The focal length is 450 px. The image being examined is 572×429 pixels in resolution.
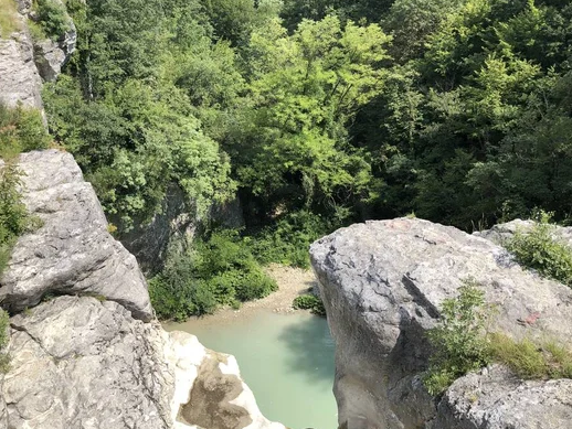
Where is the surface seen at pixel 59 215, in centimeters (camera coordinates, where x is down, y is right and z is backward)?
(2, -455, -896)

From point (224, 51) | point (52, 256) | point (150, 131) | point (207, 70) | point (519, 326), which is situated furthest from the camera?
point (224, 51)

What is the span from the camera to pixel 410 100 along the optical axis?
18559 millimetres

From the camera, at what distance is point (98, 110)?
13.3 m

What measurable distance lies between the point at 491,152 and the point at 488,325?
11295mm

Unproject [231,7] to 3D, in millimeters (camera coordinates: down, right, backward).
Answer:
(-12855, -3384, -27552)

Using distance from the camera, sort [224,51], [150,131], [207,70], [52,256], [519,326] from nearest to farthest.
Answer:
[519,326], [52,256], [150,131], [207,70], [224,51]

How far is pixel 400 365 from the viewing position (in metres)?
7.69

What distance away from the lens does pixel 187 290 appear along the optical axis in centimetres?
1610

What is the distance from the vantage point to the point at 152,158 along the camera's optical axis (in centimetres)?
1438

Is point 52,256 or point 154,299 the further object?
point 154,299

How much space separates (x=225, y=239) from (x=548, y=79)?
13.1 m

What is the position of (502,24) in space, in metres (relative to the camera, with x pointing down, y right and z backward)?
(-7.18, 8.20, -16.92)

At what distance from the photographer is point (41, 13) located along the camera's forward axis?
14.5 metres

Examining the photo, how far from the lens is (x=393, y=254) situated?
28.0 feet

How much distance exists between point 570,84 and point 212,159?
37.7 ft

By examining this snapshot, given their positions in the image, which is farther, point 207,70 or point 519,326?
point 207,70

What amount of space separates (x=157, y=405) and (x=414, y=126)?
581 inches

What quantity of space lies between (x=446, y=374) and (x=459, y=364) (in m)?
0.24

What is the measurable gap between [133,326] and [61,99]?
765 cm

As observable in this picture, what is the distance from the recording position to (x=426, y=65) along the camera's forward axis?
19459mm

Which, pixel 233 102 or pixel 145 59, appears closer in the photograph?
pixel 145 59

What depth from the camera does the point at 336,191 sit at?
21238 mm
